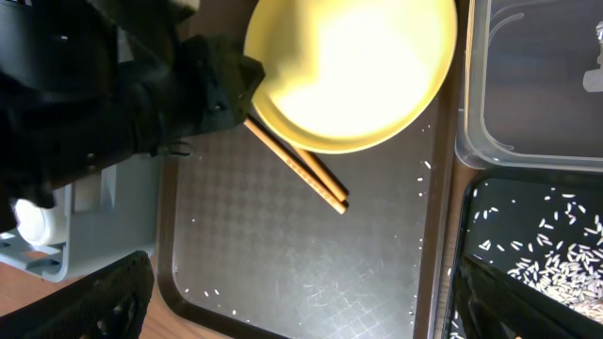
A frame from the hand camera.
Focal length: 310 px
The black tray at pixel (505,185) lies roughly 207 mm from the fingertips.
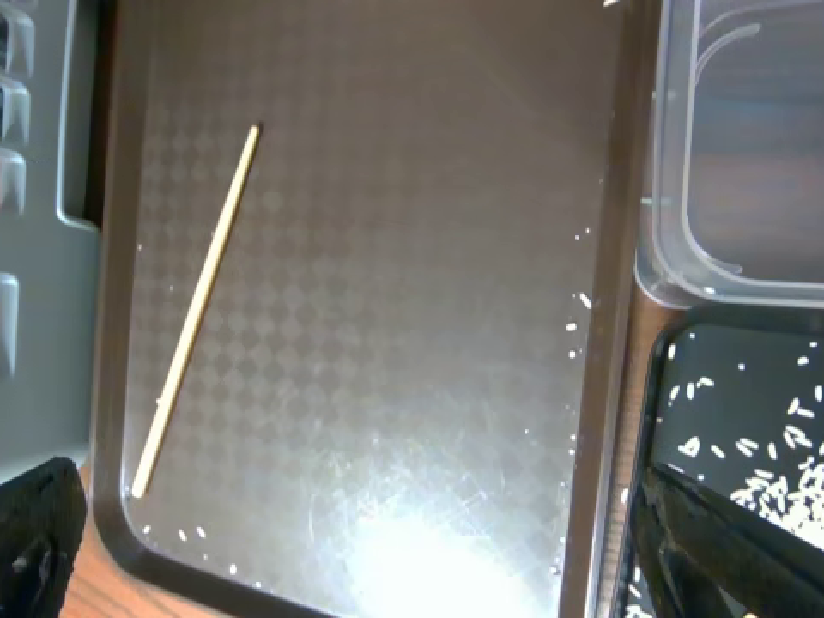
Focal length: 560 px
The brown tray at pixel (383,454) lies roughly 202 mm from the fingertips.
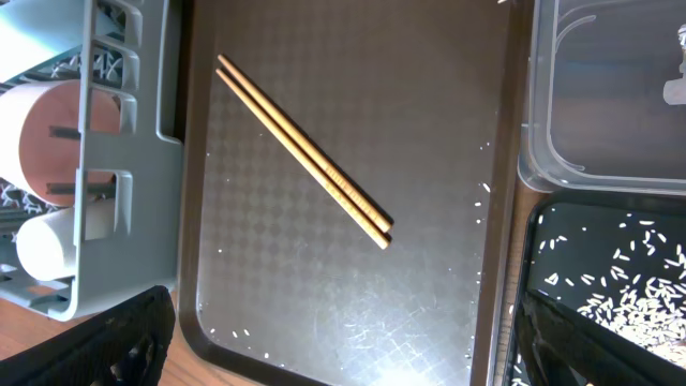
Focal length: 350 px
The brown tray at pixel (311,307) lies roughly 228 mm from the fingertips.
